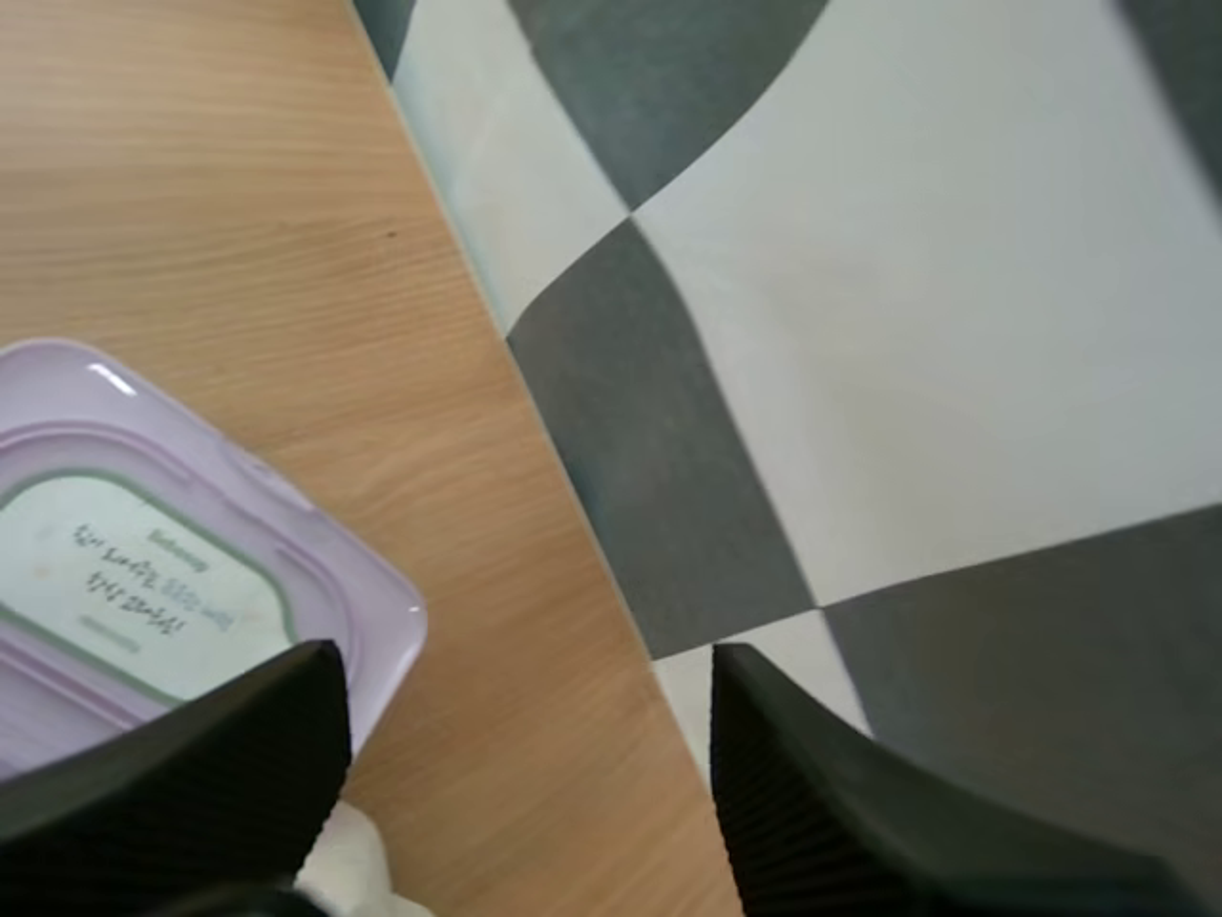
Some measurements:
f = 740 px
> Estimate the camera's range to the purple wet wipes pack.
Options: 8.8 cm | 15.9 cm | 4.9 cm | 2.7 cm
15.9 cm
